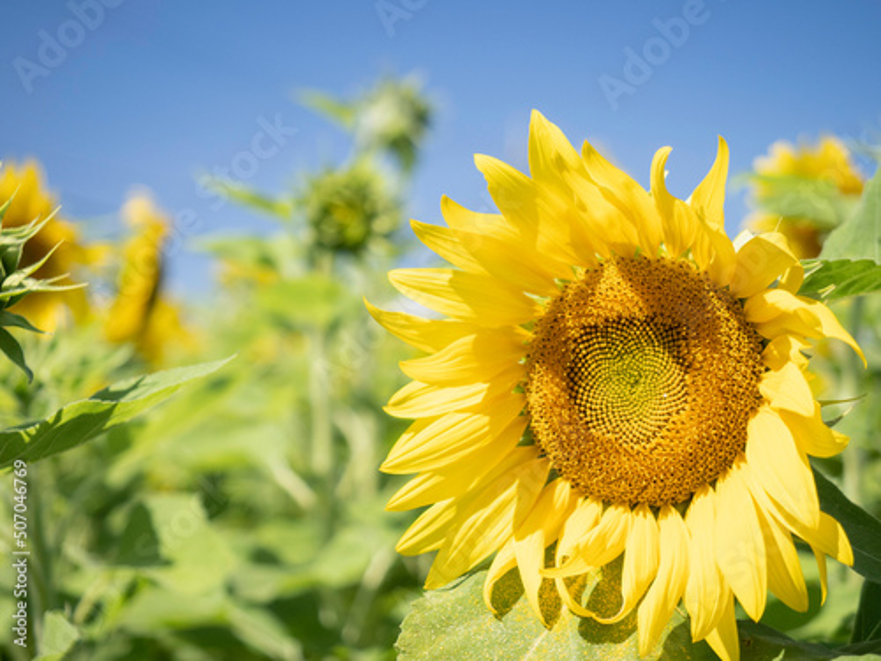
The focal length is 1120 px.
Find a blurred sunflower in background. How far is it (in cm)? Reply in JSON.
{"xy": [145, 288], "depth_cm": 111.1}
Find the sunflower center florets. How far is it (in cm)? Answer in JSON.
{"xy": [644, 381], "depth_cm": 43.7}
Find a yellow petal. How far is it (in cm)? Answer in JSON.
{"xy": [740, 540], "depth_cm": 38.9}
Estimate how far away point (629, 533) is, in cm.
41.1
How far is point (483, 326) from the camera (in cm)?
43.1
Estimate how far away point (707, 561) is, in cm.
39.4
